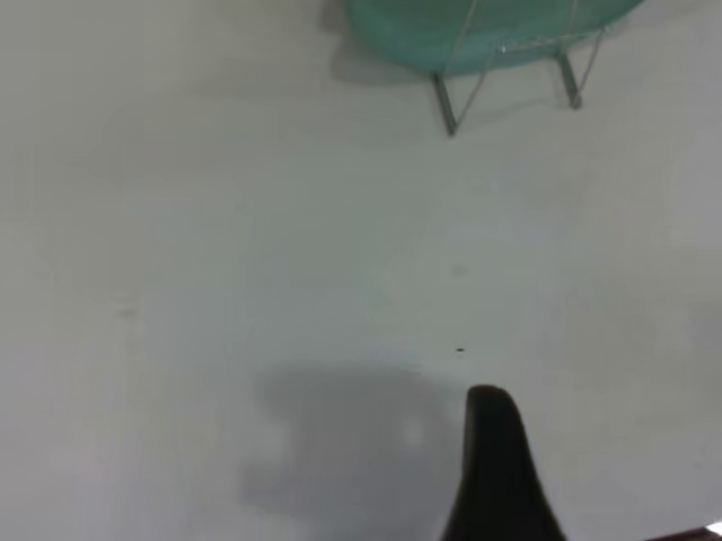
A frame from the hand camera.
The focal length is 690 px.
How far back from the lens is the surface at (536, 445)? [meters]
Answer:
About 0.438 meters.
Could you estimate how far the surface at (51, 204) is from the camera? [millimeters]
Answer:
About 472 millimeters.
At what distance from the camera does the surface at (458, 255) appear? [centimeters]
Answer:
About 46.0 centimeters.
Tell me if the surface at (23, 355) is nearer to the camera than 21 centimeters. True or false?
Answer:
False.
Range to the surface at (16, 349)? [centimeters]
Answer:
About 45.5 centimeters.
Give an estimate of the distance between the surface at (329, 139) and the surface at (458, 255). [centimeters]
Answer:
About 11.9 centimeters.
